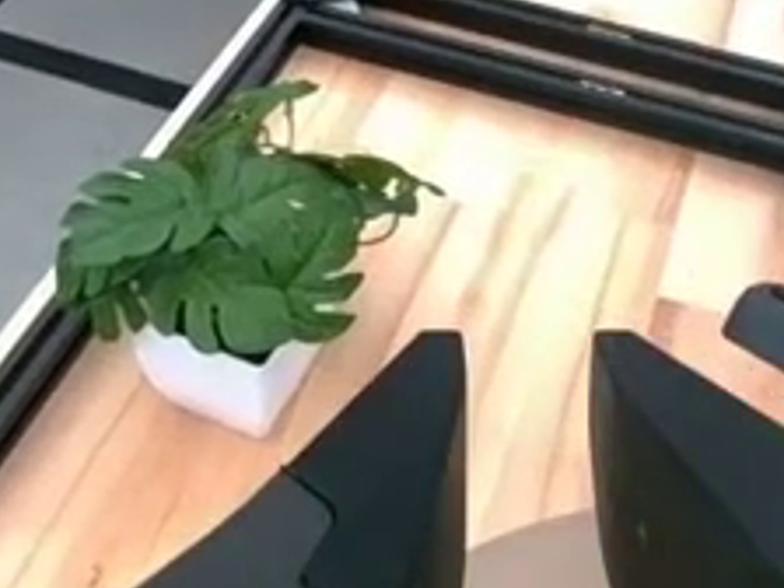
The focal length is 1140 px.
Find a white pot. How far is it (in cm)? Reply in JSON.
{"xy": [229, 390], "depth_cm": 47.5}
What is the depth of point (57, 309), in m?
0.530
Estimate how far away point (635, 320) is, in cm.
56.3
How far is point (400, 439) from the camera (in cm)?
8.1
